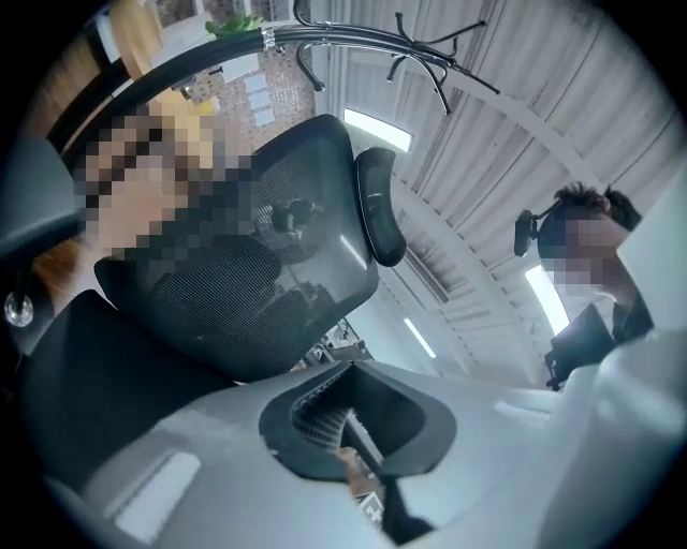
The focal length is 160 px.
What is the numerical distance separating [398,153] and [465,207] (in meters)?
1.282

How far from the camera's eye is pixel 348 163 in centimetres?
29.5

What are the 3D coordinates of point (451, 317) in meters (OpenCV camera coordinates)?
(2.227, 0.890, 3.068)

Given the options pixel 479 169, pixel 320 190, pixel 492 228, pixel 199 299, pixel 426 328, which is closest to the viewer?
pixel 199 299

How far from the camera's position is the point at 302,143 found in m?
0.217

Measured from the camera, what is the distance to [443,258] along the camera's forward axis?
2.518 meters

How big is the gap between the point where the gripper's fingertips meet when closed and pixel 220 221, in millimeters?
240

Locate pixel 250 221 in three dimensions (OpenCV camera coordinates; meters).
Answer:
(-0.147, -0.084, 0.217)

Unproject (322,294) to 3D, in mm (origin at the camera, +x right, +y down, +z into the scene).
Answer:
(-61, 44, 391)

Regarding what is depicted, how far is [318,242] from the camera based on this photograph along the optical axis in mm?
327

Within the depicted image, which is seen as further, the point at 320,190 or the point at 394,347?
the point at 394,347

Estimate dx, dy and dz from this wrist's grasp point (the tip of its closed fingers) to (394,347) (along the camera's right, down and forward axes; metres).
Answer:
(1.305, 1.950, 4.102)

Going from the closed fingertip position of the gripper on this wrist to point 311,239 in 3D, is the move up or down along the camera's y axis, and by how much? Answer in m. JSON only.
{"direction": "up", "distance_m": 0.127}

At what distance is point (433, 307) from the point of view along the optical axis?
291.2 centimetres

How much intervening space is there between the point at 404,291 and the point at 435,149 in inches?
114.48

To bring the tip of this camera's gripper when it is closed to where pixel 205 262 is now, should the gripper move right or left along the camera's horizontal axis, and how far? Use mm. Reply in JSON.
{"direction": "left", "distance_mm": 213}

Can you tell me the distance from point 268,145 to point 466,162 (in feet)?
7.253

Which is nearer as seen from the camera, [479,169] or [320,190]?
[320,190]

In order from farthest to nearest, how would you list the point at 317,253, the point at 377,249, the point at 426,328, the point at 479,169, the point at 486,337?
the point at 426,328 > the point at 486,337 > the point at 479,169 > the point at 377,249 > the point at 317,253

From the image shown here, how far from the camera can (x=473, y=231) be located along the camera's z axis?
180.9 centimetres

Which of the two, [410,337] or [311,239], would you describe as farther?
[410,337]

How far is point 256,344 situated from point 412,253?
3052mm

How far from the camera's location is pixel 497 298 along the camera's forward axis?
1.815m

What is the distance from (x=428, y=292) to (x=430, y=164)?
2.098 meters

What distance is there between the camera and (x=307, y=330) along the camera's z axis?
1.288ft

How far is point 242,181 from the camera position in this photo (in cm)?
18.6

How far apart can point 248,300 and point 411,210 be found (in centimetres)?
266.5
